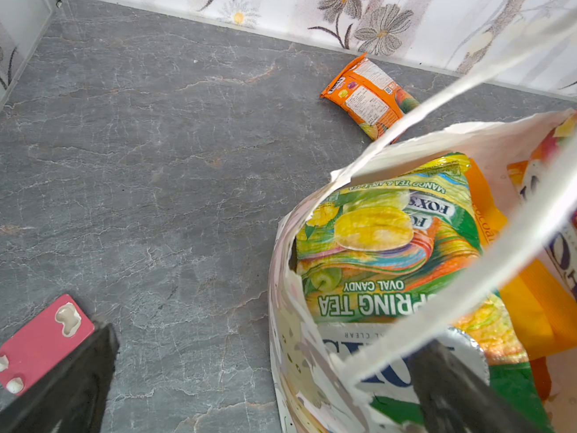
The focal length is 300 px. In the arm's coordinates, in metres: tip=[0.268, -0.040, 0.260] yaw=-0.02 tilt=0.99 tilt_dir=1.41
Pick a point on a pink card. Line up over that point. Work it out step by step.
Pink card: pixel (39, 346)
Spot straight below the gripper: (208, 351)
Offset right in the image ≈ -0.159 m
Offset up in the image ≈ 0.005 m
Image right, in the arm's axes = (cos(yaw), sin(yaw)) = (cos(-0.02), sin(-0.02)) = (1.000, -0.020)
Image up, in the arm's axes = (-sin(yaw), cos(yaw)) = (0.020, 1.000)
Move = offset right × image right + offset up × image up = -0.159 × (1.000, -0.020) + 0.005 × (0.020, 1.000) = (-0.159, 0.008) m
Target = tip + move = (0.268, -0.040) + (-0.159, 0.008) = (0.109, -0.032) m
Distance to move = √((-0.159)² + 0.008²) = 0.159 m
Lined up to begin with (within 0.02 m)? 0.159 ≥ 0.02, so no
